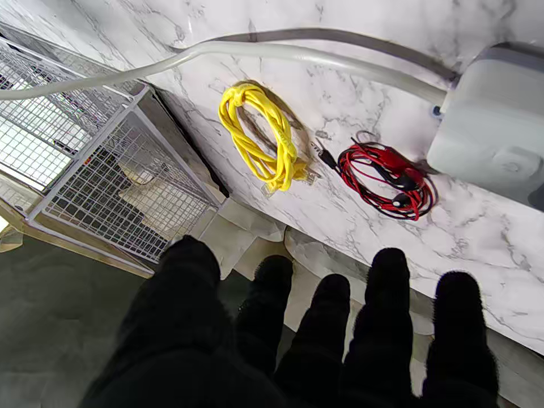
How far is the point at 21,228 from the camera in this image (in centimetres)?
29.5

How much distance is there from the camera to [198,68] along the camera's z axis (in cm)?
25.3

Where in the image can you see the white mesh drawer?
(57, 147)

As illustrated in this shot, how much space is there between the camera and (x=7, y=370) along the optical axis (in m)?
0.785

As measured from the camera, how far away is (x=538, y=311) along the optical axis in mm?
264

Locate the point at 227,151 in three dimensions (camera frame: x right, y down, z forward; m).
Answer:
(-0.052, -0.062, 0.378)

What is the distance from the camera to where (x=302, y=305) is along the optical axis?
72.4cm

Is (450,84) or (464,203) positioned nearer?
(450,84)

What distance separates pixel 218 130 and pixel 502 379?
74.9 centimetres

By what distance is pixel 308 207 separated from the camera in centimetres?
38.6

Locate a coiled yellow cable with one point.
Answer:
(263, 134)

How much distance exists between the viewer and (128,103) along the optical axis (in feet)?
1.087

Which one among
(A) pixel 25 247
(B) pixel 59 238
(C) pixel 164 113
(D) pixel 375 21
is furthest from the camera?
(A) pixel 25 247

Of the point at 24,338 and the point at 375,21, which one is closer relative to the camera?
the point at 375,21

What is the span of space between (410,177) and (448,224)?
0.076m

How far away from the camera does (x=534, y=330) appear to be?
1.004 feet

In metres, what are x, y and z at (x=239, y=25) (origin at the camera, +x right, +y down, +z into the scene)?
(-0.018, -0.103, 0.184)

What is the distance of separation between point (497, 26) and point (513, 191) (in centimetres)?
6.5

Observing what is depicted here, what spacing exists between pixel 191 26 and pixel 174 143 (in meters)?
0.207
